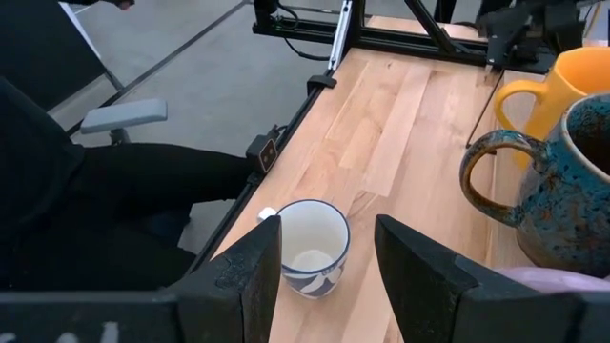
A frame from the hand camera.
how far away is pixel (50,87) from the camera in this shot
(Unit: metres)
2.035

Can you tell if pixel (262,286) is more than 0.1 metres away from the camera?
No.

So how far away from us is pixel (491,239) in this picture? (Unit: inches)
16.2

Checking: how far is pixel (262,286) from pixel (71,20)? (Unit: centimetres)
273.1

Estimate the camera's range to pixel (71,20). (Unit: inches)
81.1

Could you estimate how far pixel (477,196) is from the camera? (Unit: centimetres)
23.1

